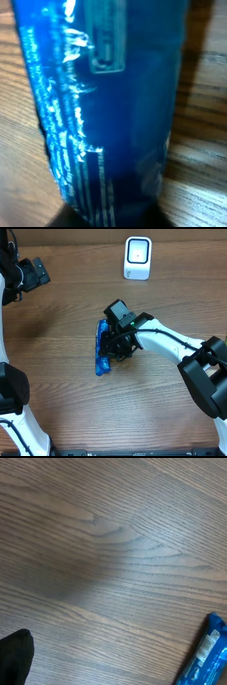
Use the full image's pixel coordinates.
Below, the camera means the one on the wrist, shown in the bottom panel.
Would you say the wrapper at [210, 655] is left or right of the gripper?
[A] left [B] right
[B] right
How much further along its pointing direction must the tool tip go to reach the level of the wrapper at [210, 655]?
[A] 674 mm [B] 155 mm [C] 324 mm [D] 1405 mm
[B] 155 mm
What is the up/down distance the TCP must travel in the tool frame to align with the wrapper at [210, 655]?
[A] 185 mm down [B] 185 mm up
[A] 185 mm down
